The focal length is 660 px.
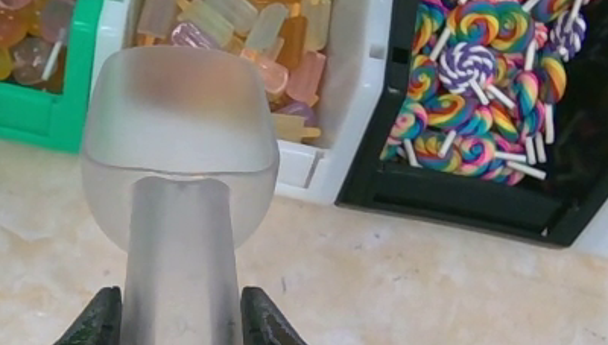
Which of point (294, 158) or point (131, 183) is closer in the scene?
point (131, 183)

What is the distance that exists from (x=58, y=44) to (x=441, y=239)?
0.220 metres

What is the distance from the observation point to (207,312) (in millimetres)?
127

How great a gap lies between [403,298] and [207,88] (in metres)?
0.205

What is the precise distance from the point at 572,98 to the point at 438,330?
0.137 metres

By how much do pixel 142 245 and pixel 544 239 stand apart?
0.825 ft

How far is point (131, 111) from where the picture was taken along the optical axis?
17.0 centimetres

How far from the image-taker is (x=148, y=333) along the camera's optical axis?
120 millimetres

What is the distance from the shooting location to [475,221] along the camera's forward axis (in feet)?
1.094

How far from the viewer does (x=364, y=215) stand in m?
0.354

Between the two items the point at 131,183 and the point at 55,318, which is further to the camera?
the point at 55,318

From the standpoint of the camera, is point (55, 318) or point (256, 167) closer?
point (256, 167)

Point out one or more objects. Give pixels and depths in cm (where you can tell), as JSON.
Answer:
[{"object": "clear scoop", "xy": [180, 137]}, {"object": "white bin", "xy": [361, 69], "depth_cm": 28.8}]

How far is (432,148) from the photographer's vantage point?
0.344 metres

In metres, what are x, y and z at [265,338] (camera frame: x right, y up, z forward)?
(-0.007, -0.027, 0.106)

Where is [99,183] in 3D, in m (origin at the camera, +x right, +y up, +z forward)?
(-0.053, -0.003, 0.166)

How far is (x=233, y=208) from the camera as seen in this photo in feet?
0.544

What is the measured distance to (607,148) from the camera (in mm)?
324
